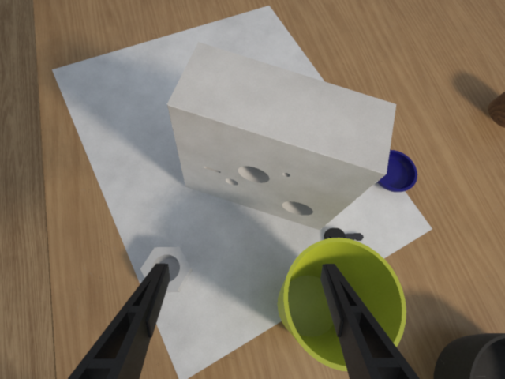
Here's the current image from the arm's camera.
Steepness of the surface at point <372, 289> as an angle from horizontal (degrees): 82°
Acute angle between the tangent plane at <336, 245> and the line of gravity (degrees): 9°
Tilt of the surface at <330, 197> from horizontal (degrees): 90°
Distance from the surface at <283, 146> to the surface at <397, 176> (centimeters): 22 centimetres
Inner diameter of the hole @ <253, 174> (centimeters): 3 centimetres
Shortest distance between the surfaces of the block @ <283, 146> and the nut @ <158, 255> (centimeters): 6 centimetres
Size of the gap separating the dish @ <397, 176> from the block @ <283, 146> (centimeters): 5 centimetres
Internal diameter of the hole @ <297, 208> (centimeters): 3 centimetres
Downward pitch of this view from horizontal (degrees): 67°
